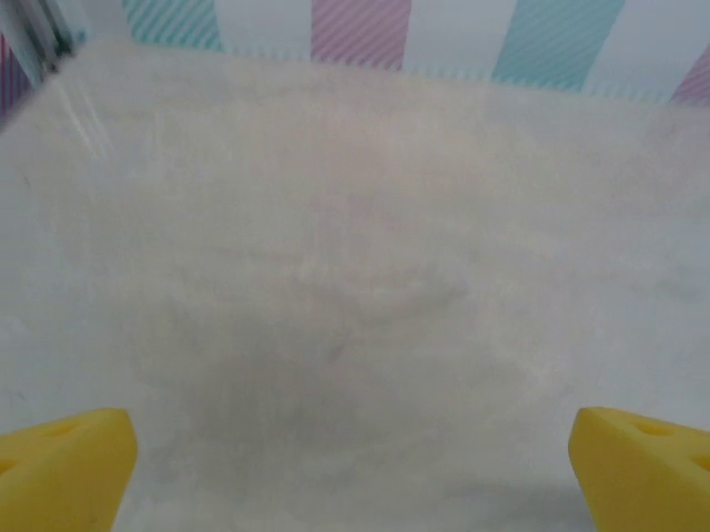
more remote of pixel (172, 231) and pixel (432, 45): pixel (432, 45)
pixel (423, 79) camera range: 389 millimetres
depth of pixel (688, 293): 263 millimetres
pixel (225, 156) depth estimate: 311 millimetres
